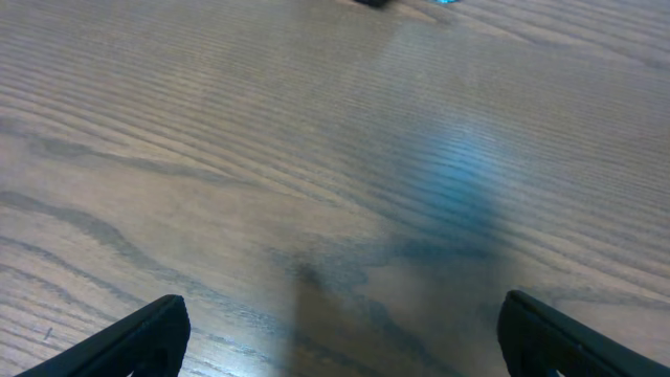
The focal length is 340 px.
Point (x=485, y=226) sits 7.8 in from the camera.
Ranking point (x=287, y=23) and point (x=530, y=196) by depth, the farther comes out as point (x=287, y=23).
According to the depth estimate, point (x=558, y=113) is 9.1 in from the camera.
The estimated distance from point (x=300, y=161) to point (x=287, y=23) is 5.1 in.
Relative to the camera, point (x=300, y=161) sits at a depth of 8.5 in.
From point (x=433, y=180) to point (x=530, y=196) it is 2.3 in.
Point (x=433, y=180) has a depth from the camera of 8.3 in.
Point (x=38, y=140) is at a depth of 8.8 in.
